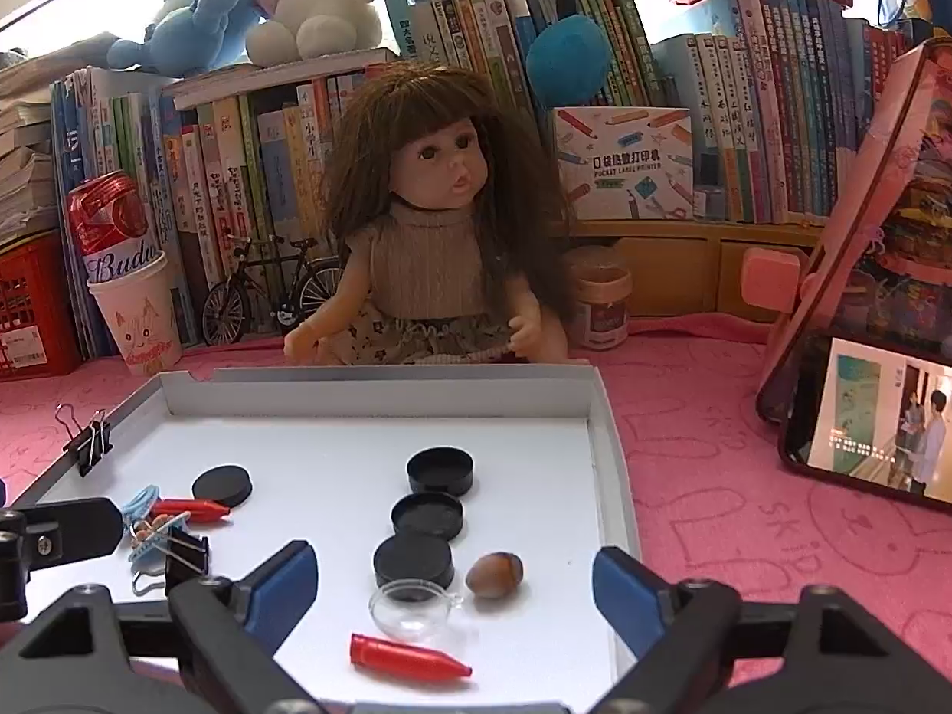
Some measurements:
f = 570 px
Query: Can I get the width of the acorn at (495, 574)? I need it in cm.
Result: I'd estimate 2.3 centimetres.
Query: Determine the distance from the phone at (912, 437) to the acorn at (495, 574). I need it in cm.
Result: Looks like 24.1 centimetres.
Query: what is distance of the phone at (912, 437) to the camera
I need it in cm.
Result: Maybe 24.1 centimetres.
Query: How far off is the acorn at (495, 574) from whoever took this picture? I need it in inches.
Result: About 8.6 inches.
